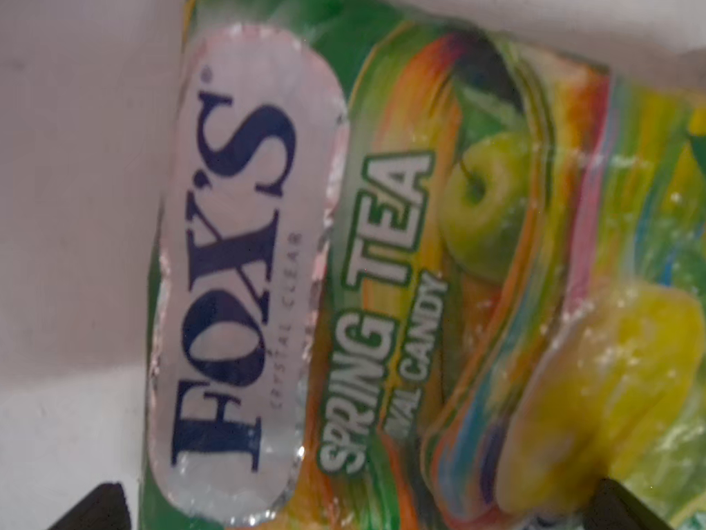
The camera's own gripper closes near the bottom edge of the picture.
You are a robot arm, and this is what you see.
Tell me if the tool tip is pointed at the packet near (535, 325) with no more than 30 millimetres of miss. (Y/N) N.
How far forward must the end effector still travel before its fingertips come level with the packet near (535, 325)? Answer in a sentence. The packet near (535, 325) lies ahead of the gripper tips, along the gripper axis, by 0.006 metres.
